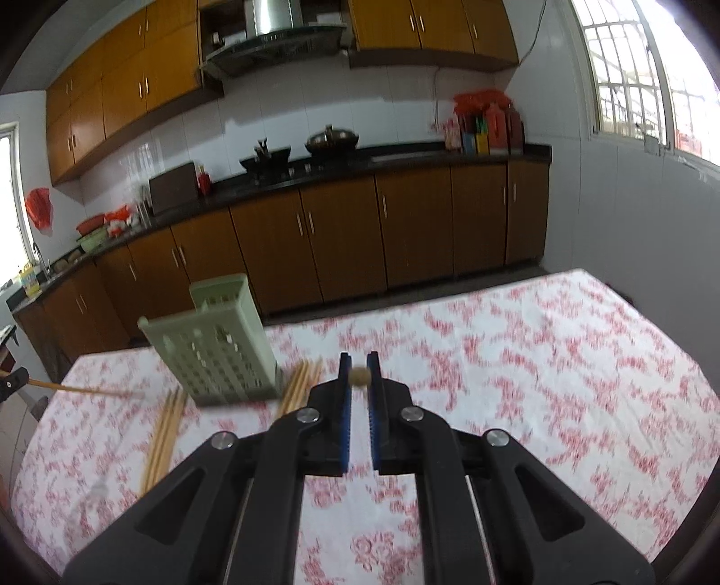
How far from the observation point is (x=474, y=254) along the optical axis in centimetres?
158.2

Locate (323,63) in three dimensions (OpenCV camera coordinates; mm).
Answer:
(-238, -1566, 1382)

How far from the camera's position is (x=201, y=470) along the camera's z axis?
0.177 ft

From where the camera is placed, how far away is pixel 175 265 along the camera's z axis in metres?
1.350

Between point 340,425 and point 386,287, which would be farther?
point 386,287

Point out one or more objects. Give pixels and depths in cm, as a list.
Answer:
- green holder [216, 356]: 26.8 cm

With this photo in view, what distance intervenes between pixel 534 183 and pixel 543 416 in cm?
168.7

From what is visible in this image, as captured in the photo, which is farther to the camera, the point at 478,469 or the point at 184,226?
the point at 184,226

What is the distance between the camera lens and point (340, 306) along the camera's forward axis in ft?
5.407

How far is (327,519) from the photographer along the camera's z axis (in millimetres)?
181

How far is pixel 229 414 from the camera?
0.294m

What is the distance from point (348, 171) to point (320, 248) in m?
0.428

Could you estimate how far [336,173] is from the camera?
1.278 metres

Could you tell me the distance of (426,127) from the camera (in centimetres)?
168.1

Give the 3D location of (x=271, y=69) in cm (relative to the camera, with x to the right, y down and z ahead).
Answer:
(-59.8, -152.4, 135.2)

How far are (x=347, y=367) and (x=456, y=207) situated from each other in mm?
1515

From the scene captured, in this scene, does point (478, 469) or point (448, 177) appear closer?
point (478, 469)

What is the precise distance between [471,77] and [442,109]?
1.375ft
